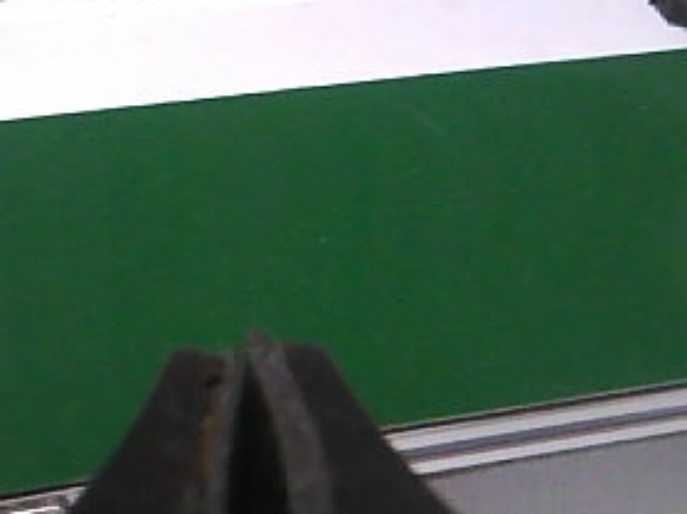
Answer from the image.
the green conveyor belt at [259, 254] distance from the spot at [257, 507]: 10.4 in
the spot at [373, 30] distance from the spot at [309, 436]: 19.6 in
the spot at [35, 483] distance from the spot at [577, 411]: 5.9 in
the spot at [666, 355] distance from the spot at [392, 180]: 4.0 in
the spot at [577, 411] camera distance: 13.8 in
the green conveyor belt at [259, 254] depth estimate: 14.8 in
